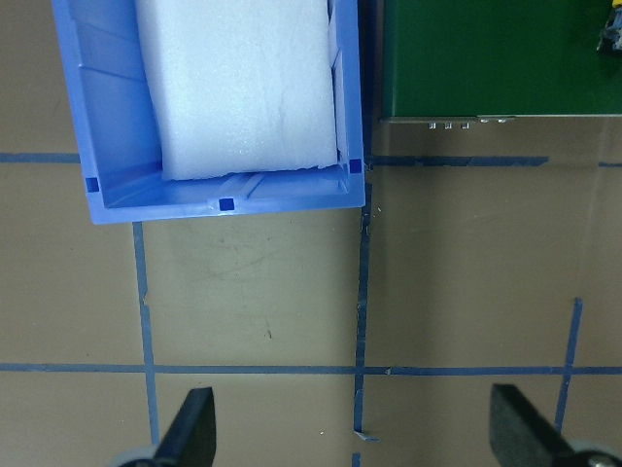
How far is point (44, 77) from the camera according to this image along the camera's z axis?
1.438 ft

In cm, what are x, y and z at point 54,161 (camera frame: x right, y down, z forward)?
(-26.3, -7.6, 45.8)

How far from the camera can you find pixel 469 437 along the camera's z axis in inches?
21.31

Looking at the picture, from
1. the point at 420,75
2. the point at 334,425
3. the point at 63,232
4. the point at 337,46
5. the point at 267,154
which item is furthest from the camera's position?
the point at 334,425

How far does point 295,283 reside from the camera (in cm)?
49.2

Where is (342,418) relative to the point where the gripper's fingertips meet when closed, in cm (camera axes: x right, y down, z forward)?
(2.2, 16.0, 37.4)

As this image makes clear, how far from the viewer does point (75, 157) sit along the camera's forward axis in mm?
457

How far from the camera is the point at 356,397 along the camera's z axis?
52.7 cm

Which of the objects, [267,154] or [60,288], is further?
[60,288]

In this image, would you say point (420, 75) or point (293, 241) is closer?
point (420, 75)

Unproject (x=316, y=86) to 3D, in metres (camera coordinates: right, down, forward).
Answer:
(0.002, -0.135, 0.409)

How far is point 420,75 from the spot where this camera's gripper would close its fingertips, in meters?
0.292

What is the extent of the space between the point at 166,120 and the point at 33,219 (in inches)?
7.54

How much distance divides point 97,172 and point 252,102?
0.503 feet

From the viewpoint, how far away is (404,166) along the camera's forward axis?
0.461m

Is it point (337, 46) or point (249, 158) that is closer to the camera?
point (337, 46)

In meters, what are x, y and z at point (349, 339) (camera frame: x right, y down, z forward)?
(0.040, 0.117, 0.508)

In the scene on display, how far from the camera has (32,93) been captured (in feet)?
1.451

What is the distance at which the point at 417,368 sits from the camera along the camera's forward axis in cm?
51.8

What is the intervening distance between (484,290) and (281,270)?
22.4 centimetres

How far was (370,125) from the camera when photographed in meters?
0.451

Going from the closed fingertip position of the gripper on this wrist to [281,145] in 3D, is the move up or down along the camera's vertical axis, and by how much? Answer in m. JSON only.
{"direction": "up", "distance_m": 0.142}

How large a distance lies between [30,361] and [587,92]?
0.627 meters

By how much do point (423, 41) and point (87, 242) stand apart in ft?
1.265

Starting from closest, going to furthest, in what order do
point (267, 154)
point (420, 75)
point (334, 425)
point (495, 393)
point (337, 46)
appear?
1. point (495, 393)
2. point (337, 46)
3. point (420, 75)
4. point (267, 154)
5. point (334, 425)

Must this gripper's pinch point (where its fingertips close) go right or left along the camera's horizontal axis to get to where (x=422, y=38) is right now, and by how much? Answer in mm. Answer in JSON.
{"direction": "right", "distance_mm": 75}

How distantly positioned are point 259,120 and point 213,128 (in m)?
0.043
